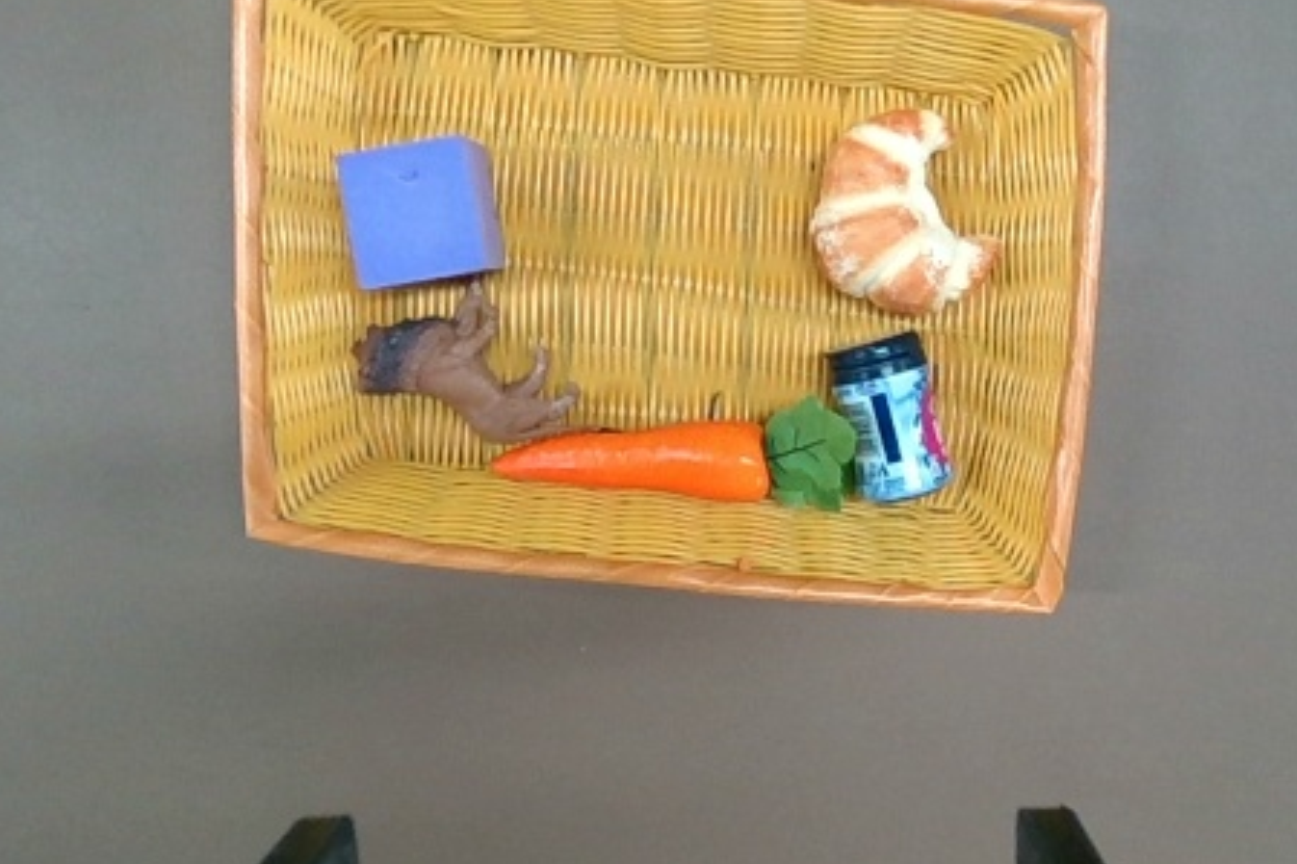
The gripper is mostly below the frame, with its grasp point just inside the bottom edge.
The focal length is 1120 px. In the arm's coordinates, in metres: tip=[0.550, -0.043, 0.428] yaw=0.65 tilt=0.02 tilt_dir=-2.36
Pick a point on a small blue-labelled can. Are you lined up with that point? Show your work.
Small blue-labelled can: pixel (879, 379)
Where the gripper would land: (755, 448)
Offset right in the image: about 0.060 m
Offset up in the image: about 0.034 m
Image right, in the arm's axes = (cos(yaw), sin(yaw)) = (cos(0.65), sin(0.65)) = (0.796, 0.605)
Image up, in the arm's axes = (-sin(yaw), cos(yaw)) = (-0.605, 0.796)
Move = offset right * image right + offset up * image up = 0.060 * (0.796, 0.605) + 0.034 * (-0.605, 0.796) = (0.027, 0.063) m
New position = tip + move = (0.550, -0.043) + (0.027, 0.063) = (0.577, 0.020) m
Distance to move = sqrt(0.027^2 + 0.063^2) = 0.069 m
Lined up (within 0.02 m)? 0.069 >= 0.02, so no
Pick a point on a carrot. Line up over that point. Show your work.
Carrot: pixel (697, 458)
Where the gripper would land: (755, 448)
Offset right in the image: about -0.029 m
Offset up in the image: about -0.005 m
Image right, in the arm's axes = (cos(yaw), sin(yaw)) = (cos(0.65), sin(0.65)) = (0.796, 0.605)
Image up, in the arm's axes = (-sin(yaw), cos(yaw)) = (-0.605, 0.796)
Move = offset right * image right + offset up * image up = -0.029 * (0.796, 0.605) + (-0.005) * (-0.605, 0.796) = (-0.020, -0.022) m
New position = tip + move = (0.550, -0.043) + (-0.020, -0.022) = (0.530, -0.065) m
Distance to move = sqrt((-0.020)^2 + (-0.022)^2) = 0.030 m
Lined up already (within 0.02 m)? 0.030 >= 0.02, so no
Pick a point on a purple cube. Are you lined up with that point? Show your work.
Purple cube: pixel (417, 197)
Where the gripper would land: (755, 448)
Offset right in the image: about -0.149 m
Offset up in the image: about 0.120 m
Image right, in the arm's axes = (cos(yaw), sin(yaw)) = (cos(0.65), sin(0.65)) = (0.796, 0.605)
Image up, in the arm's axes = (-sin(yaw), cos(yaw)) = (-0.605, 0.796)
Move = offset right * image right + offset up * image up = -0.149 * (0.796, 0.605) + 0.120 * (-0.605, 0.796) = (-0.191, 0.005) m
New position = tip + move = (0.550, -0.043) + (-0.191, 0.005) = (0.359, -0.038) m
Distance to move = sqrt((-0.191)^2 + 0.005^2) = 0.191 m
Lined up (within 0.02 m)? 0.191 >= 0.02, so no
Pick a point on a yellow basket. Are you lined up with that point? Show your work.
Yellow basket: pixel (660, 99)
Where the gripper would land: (755, 448)
Offset right in the image: about -0.046 m
Offset up in the image: about 0.171 m
Image right, in the arm's axes = (cos(yaw), sin(yaw)) = (cos(0.65), sin(0.65)) = (0.796, 0.605)
Image up, in the arm's axes = (-sin(yaw), cos(yaw)) = (-0.605, 0.796)
Move = offset right * image right + offset up * image up = -0.046 * (0.796, 0.605) + 0.171 * (-0.605, 0.796) = (-0.140, 0.108) m
New position = tip + move = (0.550, -0.043) + (-0.140, 0.108) = (0.410, 0.065) m
Distance to move = sqrt((-0.140)^2 + 0.108^2) = 0.177 m
Lined up (within 0.02 m)? 0.177 >= 0.02, so no
